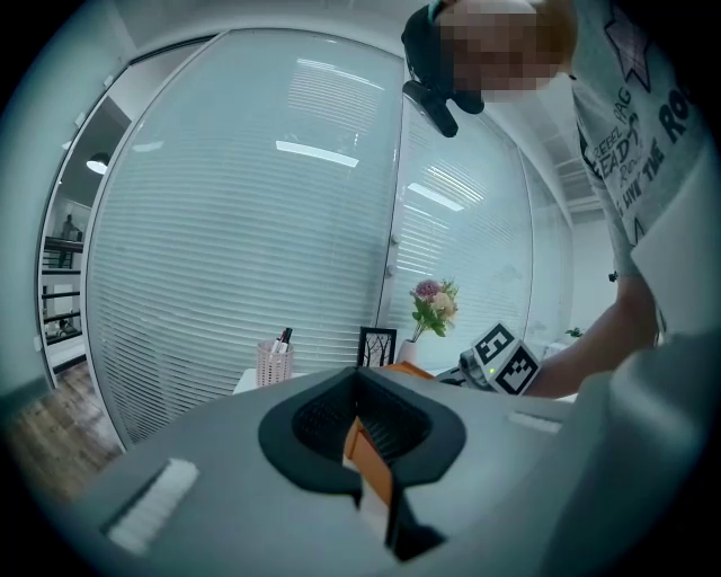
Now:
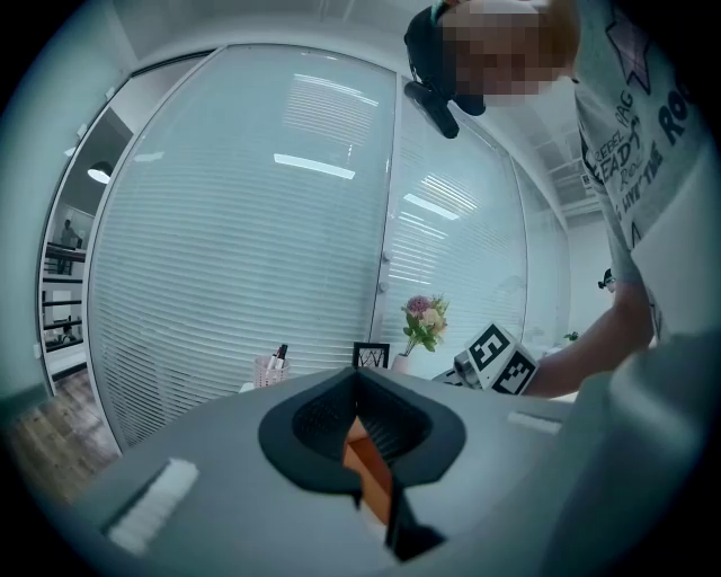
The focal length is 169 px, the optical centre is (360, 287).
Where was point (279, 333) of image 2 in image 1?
[284, 318]
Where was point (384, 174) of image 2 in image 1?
[390, 160]
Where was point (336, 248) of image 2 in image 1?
[342, 234]
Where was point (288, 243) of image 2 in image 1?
[293, 229]
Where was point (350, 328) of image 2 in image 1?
[357, 313]
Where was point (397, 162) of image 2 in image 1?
[403, 149]
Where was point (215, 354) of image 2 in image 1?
[218, 342]
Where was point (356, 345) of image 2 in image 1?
[363, 330]
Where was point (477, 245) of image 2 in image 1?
[483, 235]
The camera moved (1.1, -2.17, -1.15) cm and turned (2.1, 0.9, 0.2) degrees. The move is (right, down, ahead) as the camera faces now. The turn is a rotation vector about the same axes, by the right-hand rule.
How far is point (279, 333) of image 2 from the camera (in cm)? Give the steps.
In image 1: (284, 318)
Lens distortion: small
With the camera's turn undone = (284, 318) rotated by (-2.1, -0.9, -0.2) degrees = (280, 325)
Shift in y = 325 - 333 = -8 px, too small to triangulate
Estimated depth ~ 45.1 cm
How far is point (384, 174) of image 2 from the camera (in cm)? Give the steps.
In image 1: (390, 160)
Lens distortion: too large to triangulate
Estimated depth ~ 56.0 cm
